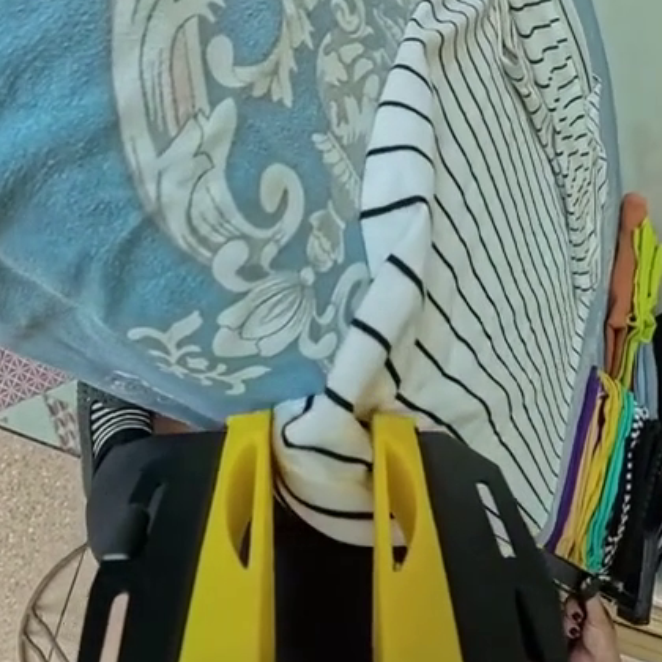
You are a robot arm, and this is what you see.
the spot at (388, 237) z distance from camera	20.6cm
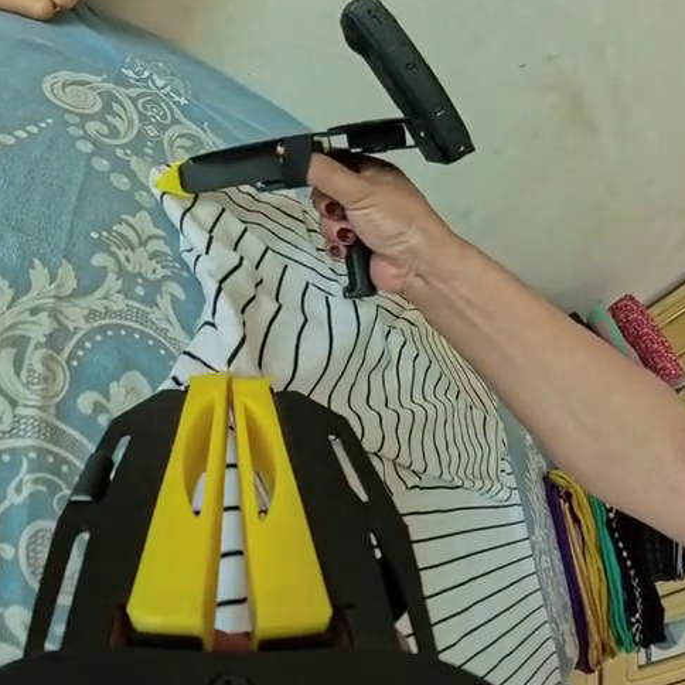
the spot at (13, 130) z distance from camera	27.8cm
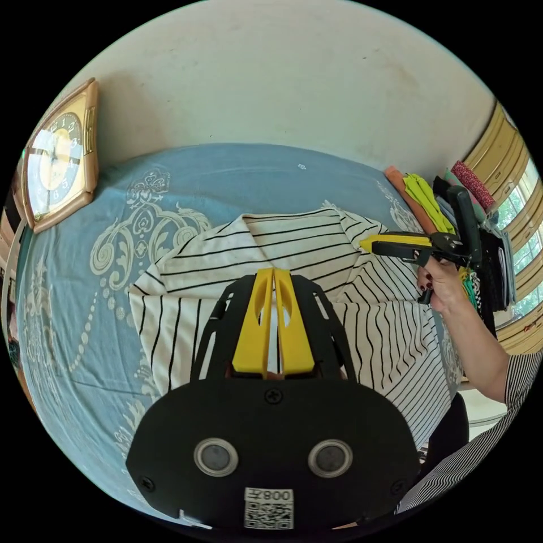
the spot at (223, 407) z distance from camera	4.2cm
